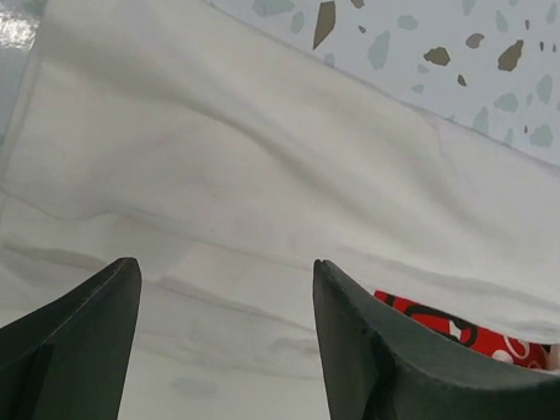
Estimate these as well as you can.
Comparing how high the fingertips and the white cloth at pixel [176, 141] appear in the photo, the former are lower.
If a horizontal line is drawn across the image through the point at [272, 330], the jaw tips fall above it.
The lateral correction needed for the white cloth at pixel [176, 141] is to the left.
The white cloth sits 23.7 centimetres from the camera.
